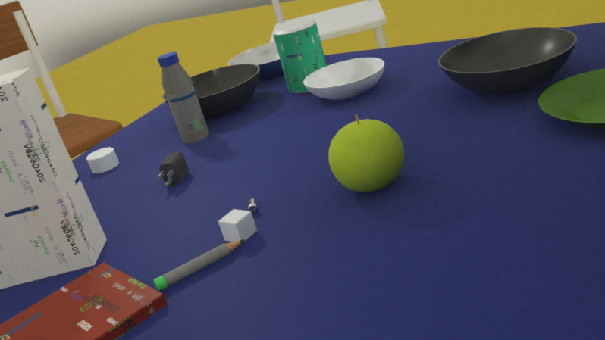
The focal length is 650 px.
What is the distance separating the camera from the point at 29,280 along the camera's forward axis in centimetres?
72.4

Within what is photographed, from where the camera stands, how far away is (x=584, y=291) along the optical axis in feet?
1.56

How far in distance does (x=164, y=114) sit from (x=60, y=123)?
1071 millimetres

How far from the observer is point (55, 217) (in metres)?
0.69

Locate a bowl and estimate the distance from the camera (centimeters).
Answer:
(222, 82), 118.3 centimeters

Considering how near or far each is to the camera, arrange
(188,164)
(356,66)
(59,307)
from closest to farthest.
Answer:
(59,307), (188,164), (356,66)

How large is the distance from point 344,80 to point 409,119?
0.23 m

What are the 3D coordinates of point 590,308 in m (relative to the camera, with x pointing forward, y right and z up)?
(0.457, 0.204, -0.098)

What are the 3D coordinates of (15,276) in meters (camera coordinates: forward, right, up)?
(0.722, -0.315, -0.117)

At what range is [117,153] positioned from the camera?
1063 millimetres

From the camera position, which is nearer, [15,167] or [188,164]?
[15,167]

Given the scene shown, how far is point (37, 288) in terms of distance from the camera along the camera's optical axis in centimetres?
70.8

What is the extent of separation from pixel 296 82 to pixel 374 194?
1.413 feet

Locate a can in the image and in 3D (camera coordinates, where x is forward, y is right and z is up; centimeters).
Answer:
(299, 52), at (105.9, -0.5, 19.0)

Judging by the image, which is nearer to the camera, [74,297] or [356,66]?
[74,297]

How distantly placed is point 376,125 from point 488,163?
129 millimetres

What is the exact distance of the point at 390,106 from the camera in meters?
0.93

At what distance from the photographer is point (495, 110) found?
0.82 metres

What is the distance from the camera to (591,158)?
64.7 cm

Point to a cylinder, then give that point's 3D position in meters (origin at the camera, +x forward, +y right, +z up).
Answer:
[102, 160], at (0.988, -0.300, 0.015)
